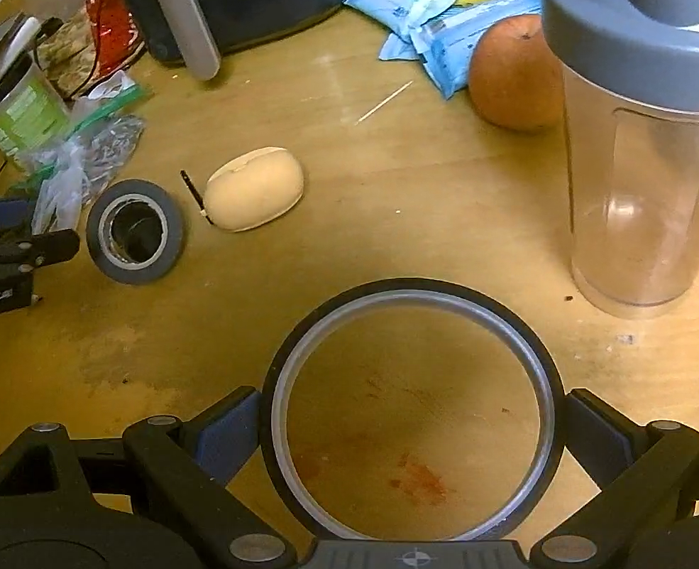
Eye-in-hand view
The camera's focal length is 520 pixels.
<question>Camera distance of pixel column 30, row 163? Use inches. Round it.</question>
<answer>Approx. 19 in.</answer>
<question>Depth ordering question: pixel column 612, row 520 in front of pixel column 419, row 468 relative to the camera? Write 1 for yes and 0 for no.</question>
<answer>1</answer>
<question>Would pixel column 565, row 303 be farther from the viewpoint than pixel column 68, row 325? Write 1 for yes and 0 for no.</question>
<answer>0</answer>
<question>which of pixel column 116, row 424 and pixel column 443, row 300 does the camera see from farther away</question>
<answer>Pixel column 116, row 424.</answer>
